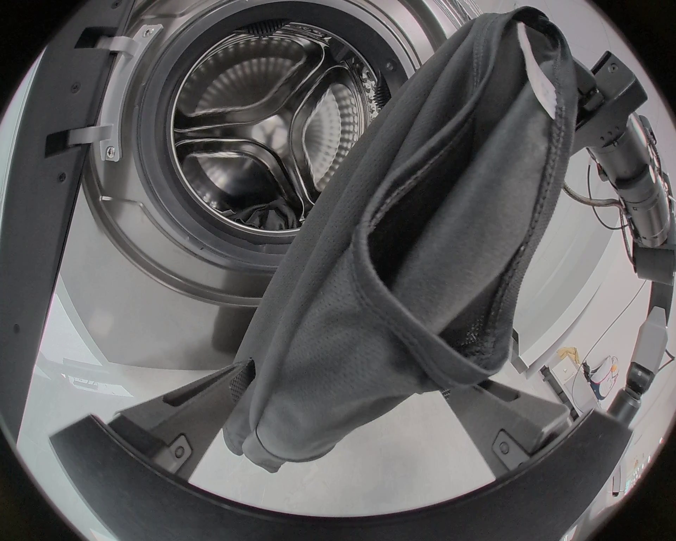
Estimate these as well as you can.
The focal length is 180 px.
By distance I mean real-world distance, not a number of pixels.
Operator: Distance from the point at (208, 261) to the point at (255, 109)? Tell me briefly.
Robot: About 0.349 m apart.
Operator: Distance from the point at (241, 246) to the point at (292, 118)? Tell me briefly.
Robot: About 0.337 m apart.
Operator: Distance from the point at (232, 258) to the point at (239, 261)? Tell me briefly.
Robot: About 0.010 m apart.
